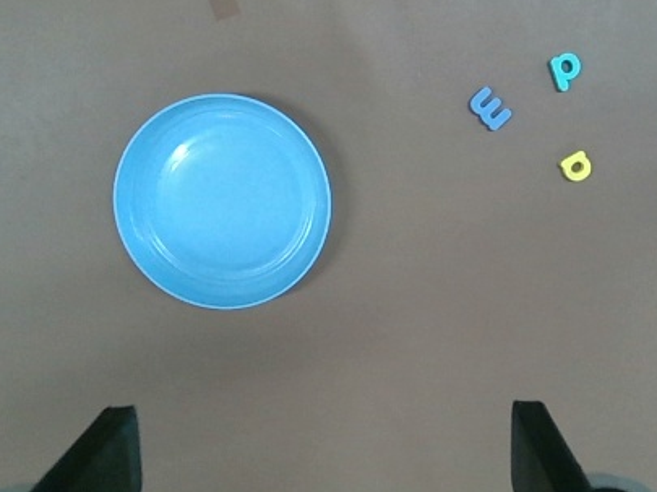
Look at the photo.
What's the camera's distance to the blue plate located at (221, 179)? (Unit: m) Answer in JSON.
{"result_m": 0.586}
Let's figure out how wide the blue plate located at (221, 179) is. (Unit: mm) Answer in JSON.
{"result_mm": 196}
